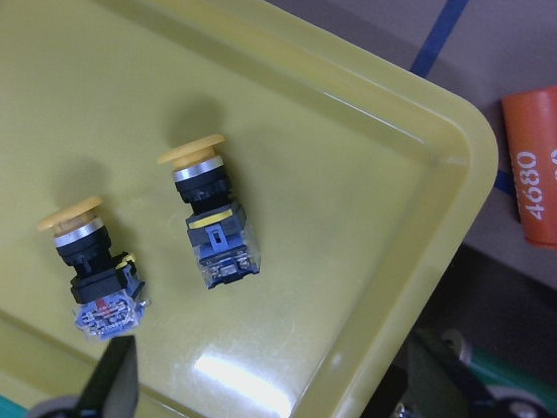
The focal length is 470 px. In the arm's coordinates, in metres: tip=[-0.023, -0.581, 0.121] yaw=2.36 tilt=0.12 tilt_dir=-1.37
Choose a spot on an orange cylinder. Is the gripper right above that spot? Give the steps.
Orange cylinder: at (529, 110)
Spot straight below the gripper: (277, 264)
Offset right in the picture ≈ 0.125 m
Offset up in the picture ≈ 0.083 m
Picture right, in the arm's axes = (cos(yaw), sin(yaw)) = (cos(2.36), sin(2.36)) = (-0.710, 0.704)
Picture up, in the arm's axes = (-sin(yaw), cos(yaw)) = (-0.704, -0.710)
Move = offset right * picture right + offset up * picture up = 0.125 * (-0.710, 0.704) + 0.083 * (-0.704, -0.710) = (-0.147, 0.029) m
Goal = tip + move = (-0.023, -0.581) + (-0.147, 0.029) = (-0.170, -0.552) m
Distance to move = sqrt((-0.147)^2 + 0.029^2) = 0.150 m
Lined up (within 0.02 m)? 0.150 >= 0.02, so no
